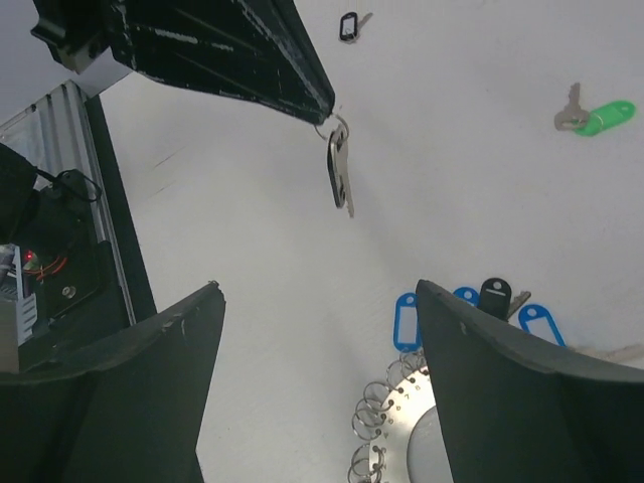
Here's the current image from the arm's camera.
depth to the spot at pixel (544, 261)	0.301 m
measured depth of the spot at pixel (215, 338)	0.138 m
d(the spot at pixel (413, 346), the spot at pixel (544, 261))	0.121 m
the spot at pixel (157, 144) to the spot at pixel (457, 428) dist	0.496 m
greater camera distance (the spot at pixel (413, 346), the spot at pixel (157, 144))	The spot at pixel (157, 144)
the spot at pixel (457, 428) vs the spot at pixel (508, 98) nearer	The spot at pixel (457, 428)
